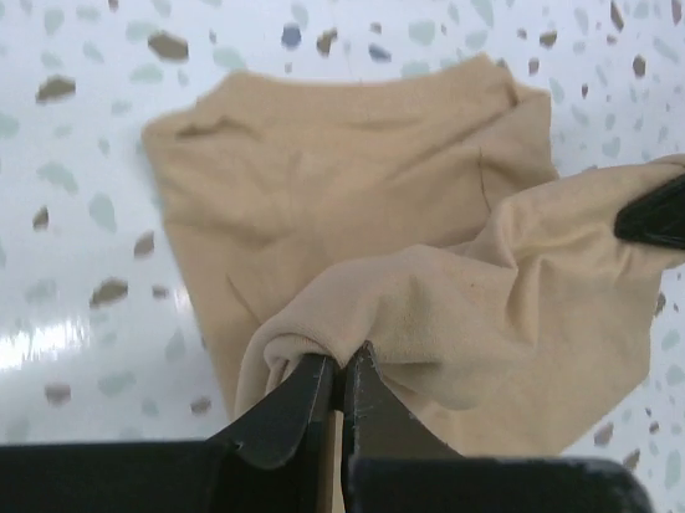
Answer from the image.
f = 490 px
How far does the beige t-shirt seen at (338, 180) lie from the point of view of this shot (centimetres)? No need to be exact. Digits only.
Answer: 29
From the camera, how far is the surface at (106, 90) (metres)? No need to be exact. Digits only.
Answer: 0.26
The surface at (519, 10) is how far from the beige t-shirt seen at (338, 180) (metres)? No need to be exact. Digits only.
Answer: 0.20
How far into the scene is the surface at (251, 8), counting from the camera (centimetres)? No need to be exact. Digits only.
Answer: 29
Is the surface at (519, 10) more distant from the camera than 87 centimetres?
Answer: No.
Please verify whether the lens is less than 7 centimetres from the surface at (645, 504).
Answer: Yes.
